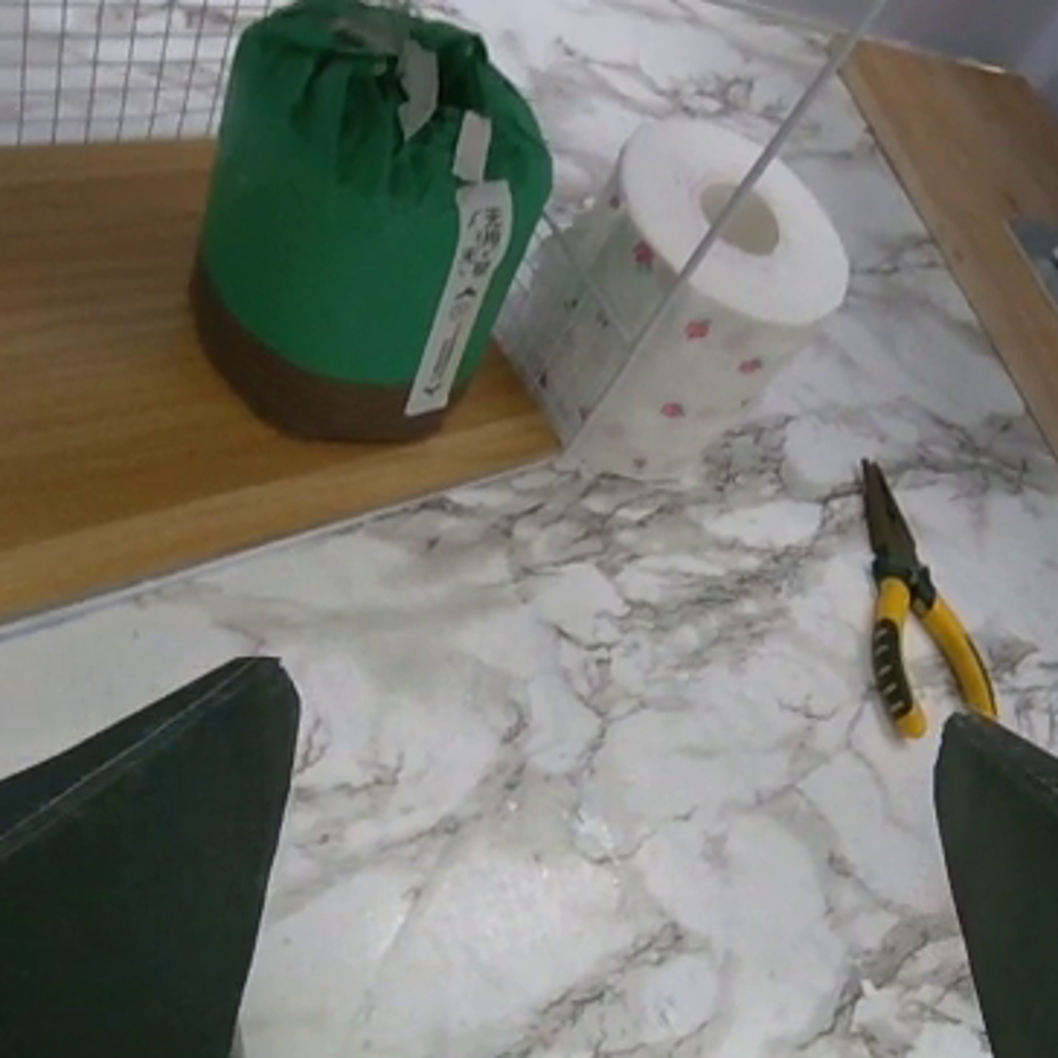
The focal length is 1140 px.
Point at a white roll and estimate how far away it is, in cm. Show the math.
Pixel: (632, 411)
Edges: (577, 224), (768, 386)
Apparent size = sqrt((768 - 577)^2 + (386 - 224)^2) = 250 px
Actual size: about 10.3 cm
Distance from the camera = focal length * actual size / apparent size = 1140 * 10.3 / 250 = 47.0 cm
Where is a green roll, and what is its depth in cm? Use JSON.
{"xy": [382, 187], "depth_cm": 35.4}
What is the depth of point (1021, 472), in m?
0.689
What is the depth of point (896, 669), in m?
0.537
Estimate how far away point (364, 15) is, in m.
0.370
